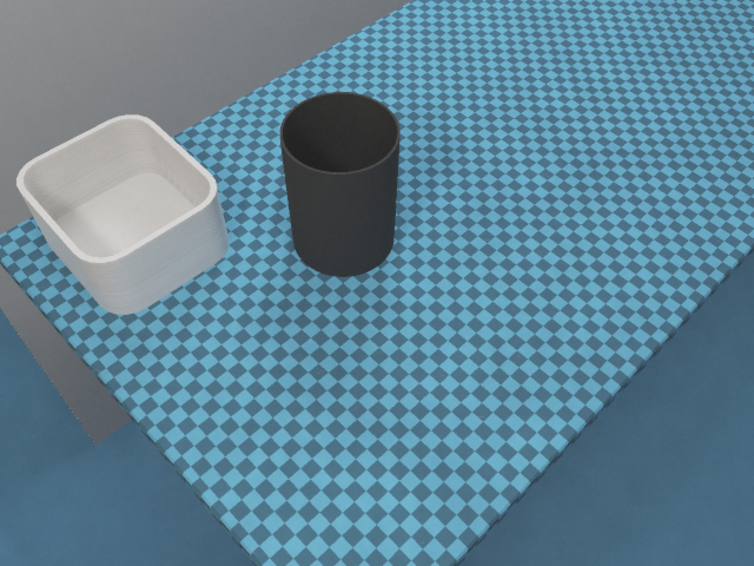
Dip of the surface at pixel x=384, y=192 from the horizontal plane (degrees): 90
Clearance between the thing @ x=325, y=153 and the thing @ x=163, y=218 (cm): 6.5
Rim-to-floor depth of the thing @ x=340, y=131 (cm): 14.1
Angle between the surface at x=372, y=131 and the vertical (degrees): 0
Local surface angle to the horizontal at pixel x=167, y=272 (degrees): 90
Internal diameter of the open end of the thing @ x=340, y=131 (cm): 10.2
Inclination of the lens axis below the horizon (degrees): 54
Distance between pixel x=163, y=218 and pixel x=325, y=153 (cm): 18.8
